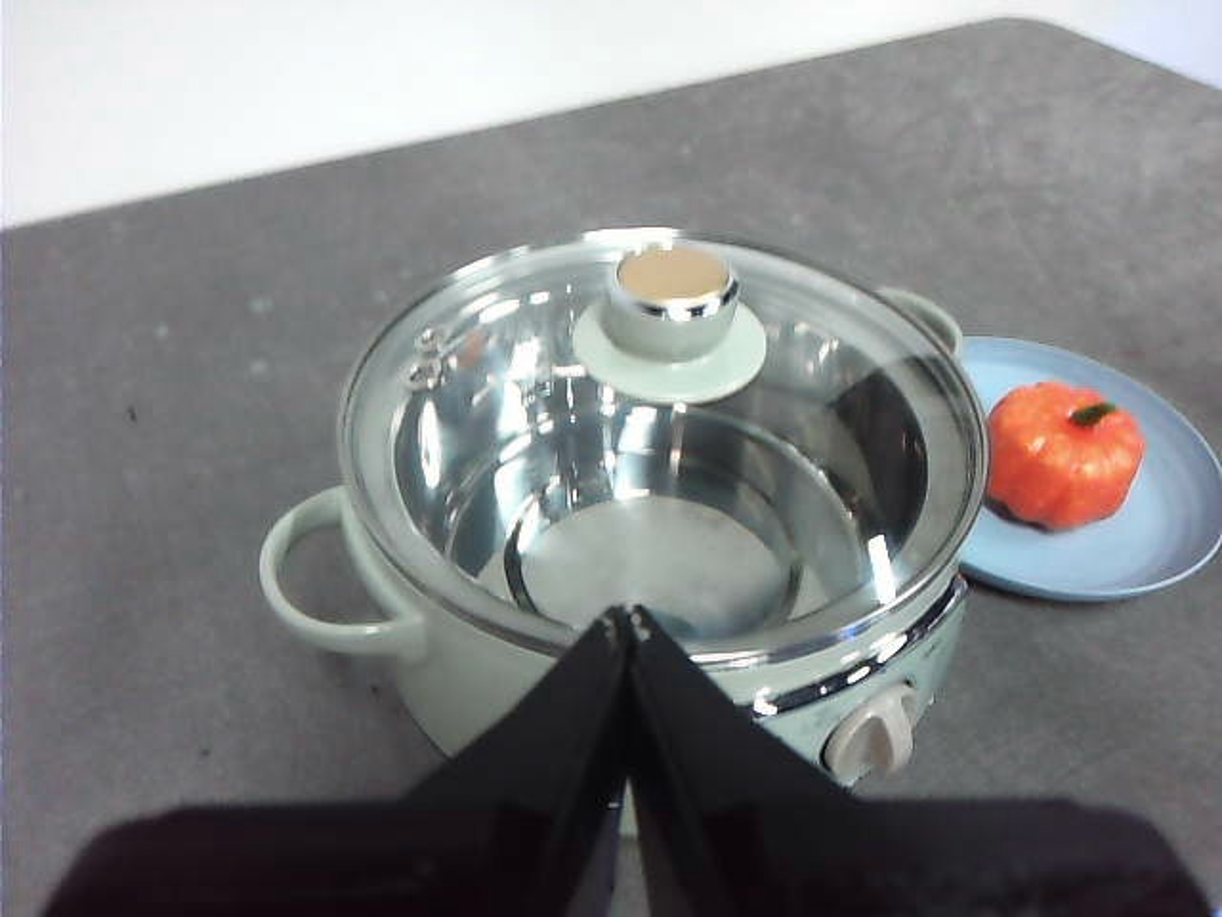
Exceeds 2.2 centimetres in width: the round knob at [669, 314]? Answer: yes
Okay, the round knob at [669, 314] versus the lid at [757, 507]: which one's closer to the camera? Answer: round knob
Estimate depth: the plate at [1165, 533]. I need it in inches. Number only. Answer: 17.9
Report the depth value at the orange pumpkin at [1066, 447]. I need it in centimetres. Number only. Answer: 43.3
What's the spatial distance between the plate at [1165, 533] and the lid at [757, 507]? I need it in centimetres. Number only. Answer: 22.1
